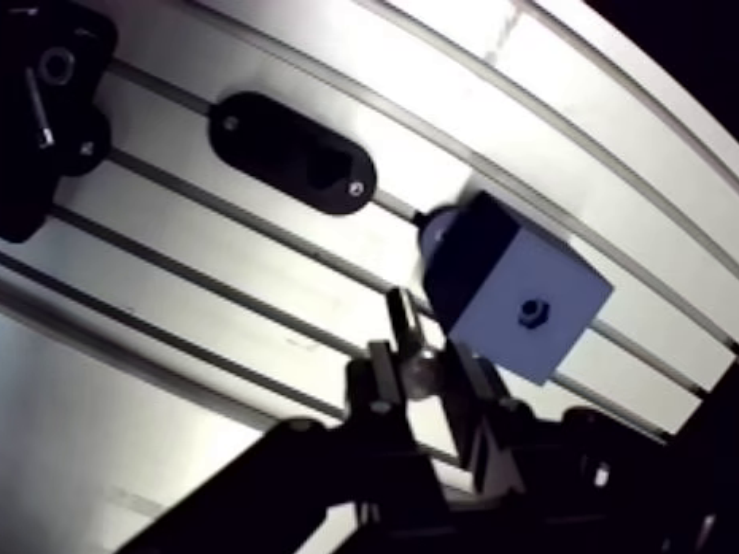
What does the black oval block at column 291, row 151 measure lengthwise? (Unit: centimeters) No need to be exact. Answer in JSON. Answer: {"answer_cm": 11}
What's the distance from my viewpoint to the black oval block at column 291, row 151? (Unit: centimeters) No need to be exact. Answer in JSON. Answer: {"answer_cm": 34}
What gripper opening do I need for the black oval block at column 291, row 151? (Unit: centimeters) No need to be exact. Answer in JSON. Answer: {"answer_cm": 4}
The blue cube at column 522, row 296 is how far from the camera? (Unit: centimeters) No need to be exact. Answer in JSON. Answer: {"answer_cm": 32}
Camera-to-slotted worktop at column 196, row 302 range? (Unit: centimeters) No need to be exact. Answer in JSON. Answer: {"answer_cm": 39}
